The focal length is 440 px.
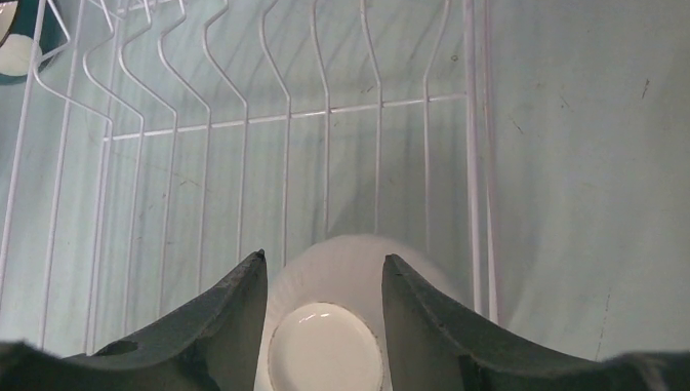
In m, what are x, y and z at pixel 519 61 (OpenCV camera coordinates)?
(0.104, -0.080, 0.271)

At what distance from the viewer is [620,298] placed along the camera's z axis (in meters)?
0.23

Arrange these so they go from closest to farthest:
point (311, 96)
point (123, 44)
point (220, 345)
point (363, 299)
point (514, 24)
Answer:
1. point (220, 345)
2. point (363, 299)
3. point (514, 24)
4. point (311, 96)
5. point (123, 44)

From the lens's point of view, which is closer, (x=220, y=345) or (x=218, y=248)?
(x=220, y=345)

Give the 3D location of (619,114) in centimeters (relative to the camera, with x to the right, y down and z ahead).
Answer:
(15.0, -4.4, 24.7)

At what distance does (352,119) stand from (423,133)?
0.05 metres

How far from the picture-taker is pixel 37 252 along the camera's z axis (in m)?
0.37

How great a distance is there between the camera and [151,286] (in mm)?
327

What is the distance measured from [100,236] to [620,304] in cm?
36.3

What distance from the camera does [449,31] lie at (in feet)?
0.95

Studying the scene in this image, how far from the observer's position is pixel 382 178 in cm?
28.4

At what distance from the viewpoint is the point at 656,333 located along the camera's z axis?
0.728ft

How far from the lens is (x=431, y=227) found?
0.27 m

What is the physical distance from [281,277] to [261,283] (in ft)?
0.24

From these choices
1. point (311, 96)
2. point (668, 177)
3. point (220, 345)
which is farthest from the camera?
point (311, 96)

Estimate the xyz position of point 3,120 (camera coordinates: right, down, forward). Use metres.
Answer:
(-0.337, -0.074, 0.422)

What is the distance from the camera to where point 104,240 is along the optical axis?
1.153ft

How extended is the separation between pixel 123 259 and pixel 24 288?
0.12m

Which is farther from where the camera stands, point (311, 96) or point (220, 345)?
point (311, 96)

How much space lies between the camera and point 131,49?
38.1cm

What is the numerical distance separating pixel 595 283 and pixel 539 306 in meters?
0.03

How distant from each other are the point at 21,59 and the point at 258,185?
246mm

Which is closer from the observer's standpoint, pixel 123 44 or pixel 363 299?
pixel 363 299
